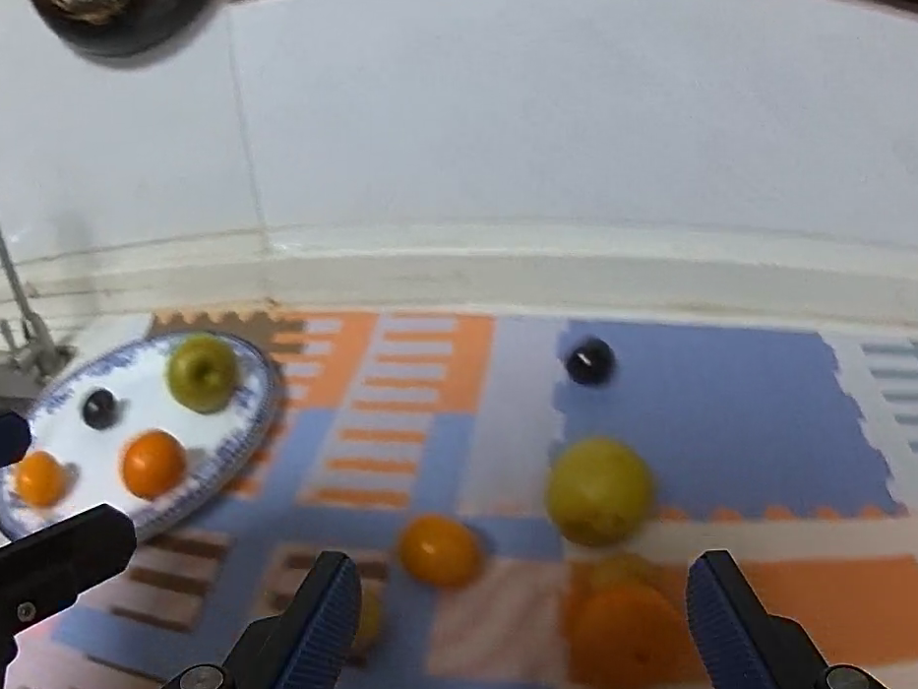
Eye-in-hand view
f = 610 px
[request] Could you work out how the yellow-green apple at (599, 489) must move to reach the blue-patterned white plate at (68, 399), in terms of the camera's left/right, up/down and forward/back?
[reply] Left by 14.7 inches, up by 1.5 inches and forward by 4.3 inches
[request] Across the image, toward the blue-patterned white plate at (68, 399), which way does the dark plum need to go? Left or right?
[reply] Left
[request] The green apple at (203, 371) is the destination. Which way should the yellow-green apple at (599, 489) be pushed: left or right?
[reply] Left
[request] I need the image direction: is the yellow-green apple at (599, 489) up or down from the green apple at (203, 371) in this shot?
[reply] Down
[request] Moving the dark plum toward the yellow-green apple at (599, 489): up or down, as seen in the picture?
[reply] Down
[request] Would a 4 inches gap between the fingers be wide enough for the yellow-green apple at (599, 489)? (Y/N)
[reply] Y
